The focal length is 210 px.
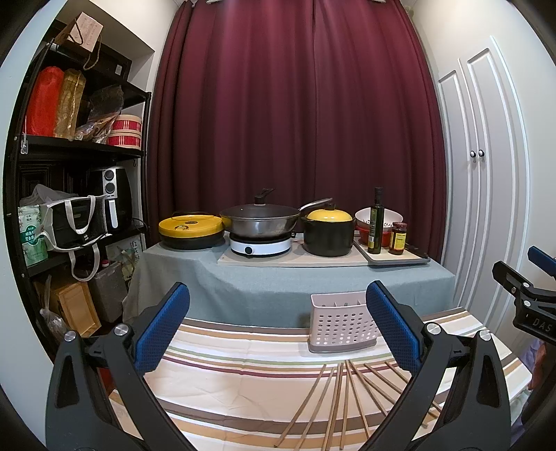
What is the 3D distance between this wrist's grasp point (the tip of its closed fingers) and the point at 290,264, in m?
0.658

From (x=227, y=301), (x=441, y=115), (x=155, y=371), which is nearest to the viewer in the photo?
(x=155, y=371)

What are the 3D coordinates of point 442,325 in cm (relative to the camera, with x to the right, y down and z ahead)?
(52.5, 32.2, 47.5)

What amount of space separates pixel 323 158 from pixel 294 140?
0.641ft

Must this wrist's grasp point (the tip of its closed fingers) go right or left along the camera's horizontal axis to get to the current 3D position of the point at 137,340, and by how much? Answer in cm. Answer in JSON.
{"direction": "left", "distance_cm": 5.6}

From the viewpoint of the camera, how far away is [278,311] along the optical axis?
2.254 feet

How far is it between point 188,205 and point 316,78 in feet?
3.440

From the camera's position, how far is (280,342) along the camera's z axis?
1.695 feet

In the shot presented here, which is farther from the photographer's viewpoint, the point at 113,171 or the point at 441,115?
the point at 441,115

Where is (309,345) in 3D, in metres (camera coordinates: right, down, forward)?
(0.081, 0.317, 0.493)

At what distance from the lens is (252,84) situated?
41.57 inches

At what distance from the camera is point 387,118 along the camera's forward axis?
1.000 metres

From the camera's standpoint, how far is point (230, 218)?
2.540 feet

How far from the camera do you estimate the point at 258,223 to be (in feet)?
2.491

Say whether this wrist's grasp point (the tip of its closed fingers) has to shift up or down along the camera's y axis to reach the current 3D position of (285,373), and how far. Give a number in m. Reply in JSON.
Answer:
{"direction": "down", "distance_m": 0.304}

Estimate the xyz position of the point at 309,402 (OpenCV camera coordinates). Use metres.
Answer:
(0.063, 0.354, 0.313)

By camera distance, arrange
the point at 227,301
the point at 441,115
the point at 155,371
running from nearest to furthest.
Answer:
the point at 155,371, the point at 227,301, the point at 441,115

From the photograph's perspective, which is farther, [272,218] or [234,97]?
[234,97]

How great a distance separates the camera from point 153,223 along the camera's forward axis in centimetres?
109.6

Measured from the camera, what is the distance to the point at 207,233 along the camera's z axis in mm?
811

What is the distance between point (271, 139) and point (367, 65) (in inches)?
30.74

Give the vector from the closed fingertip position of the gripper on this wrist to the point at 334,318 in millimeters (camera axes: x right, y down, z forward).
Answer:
(130, 181, 315)

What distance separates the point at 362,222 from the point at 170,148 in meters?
1.125

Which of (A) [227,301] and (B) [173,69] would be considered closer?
(A) [227,301]

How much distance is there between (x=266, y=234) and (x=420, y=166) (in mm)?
924

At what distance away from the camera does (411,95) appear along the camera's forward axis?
89.0 centimetres

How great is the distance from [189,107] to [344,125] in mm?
904
